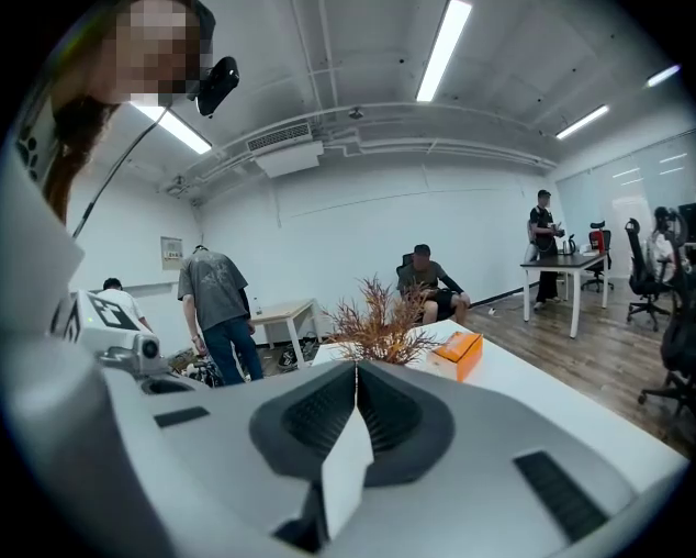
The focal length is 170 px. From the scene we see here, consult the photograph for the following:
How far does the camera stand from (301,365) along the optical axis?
1.672m

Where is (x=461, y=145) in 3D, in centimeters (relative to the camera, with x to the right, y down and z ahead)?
(186.4, -222.6, 194.8)

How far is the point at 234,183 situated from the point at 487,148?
4655mm

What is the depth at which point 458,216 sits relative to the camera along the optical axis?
2.434m

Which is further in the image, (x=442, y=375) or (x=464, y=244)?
(x=464, y=244)

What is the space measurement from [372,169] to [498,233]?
103.62 inches

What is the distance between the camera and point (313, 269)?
257.7 centimetres

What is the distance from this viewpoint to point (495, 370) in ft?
1.003

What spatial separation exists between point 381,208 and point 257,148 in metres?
1.990

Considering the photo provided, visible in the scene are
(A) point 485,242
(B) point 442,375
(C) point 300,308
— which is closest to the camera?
(B) point 442,375

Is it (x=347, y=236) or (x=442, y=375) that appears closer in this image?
(x=442, y=375)

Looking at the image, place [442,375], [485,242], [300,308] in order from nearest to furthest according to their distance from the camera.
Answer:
[442,375], [300,308], [485,242]

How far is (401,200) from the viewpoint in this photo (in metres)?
2.459

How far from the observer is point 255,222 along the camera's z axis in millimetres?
2562

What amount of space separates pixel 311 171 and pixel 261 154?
862mm

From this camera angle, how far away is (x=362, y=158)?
2431 millimetres

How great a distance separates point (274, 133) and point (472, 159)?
11.546ft

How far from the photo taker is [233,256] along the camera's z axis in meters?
2.613

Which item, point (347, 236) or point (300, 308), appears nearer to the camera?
point (300, 308)

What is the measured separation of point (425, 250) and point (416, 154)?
213.5cm

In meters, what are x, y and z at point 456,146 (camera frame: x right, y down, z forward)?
(1.749, -2.177, 1.962)

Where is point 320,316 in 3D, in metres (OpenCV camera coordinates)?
(-0.453, 0.612, 2.617)

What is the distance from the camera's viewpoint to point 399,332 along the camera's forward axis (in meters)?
0.282
